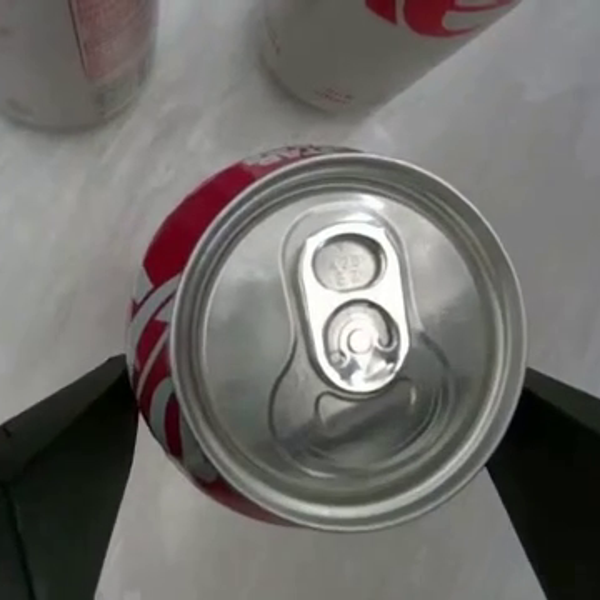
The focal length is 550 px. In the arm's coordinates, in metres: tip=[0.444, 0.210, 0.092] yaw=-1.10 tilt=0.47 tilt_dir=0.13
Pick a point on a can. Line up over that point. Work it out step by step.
Can: pixel (327, 340)
Where the gripper would land: (309, 395)
Offset right in the image ≈ -0.006 m (measured parallel to the ground, though from here the point appears right of the landing spot)
Offset up in the image ≈ 0.011 m
Image right, in the arm's axes = (cos(yaw), sin(yaw)) = (cos(-1.10), sin(-1.10)) = (0.454, -0.891)
Image up, in the arm's axes = (-sin(yaw), cos(yaw)) = (0.891, 0.454)
Move = offset right × image right + offset up × image up = -0.006 × (0.454, -0.891) + 0.011 × (0.891, 0.454) = (0.007, 0.010) m
Goal = tip + move = (0.444, 0.210) + (0.007, 0.010) = (0.451, 0.220) m
Length of the move = √(0.007² + 0.010²) = 0.012 m
Lined up before the move (within 0.02 m)? 0.012 < 0.02, so yes
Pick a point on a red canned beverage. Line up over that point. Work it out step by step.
Red canned beverage: pixel (349, 49)
Where the gripper would land: (309, 395)
Offset right in the image ≈ 0.024 m
Offset up in the image ≈ 0.097 m
Image right, in the arm's axes = (cos(yaw), sin(yaw)) = (cos(-1.10), sin(-1.10)) = (0.454, -0.891)
Image up, in the arm's axes = (-sin(yaw), cos(yaw)) = (0.891, 0.454)
Move = offset right × image right + offset up × image up = 0.024 × (0.454, -0.891) + 0.097 × (0.891, 0.454) = (0.097, 0.023) m
Goal = tip + move = (0.444, 0.210) + (0.097, 0.023) = (0.541, 0.233) m
Length of the move = √(0.097² + 0.023²) = 0.100 m
Lined up before the move (within 0.02 m)? 0.100 ≥ 0.02, so no
